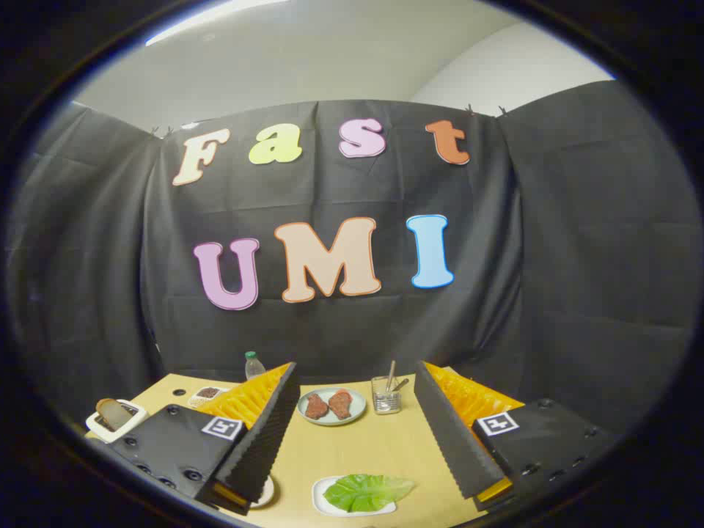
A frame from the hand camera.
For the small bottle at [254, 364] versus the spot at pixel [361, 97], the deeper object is the spot at pixel [361, 97].
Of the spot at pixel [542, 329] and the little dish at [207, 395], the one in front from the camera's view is the little dish at [207, 395].
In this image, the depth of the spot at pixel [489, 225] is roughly 0.872 metres.
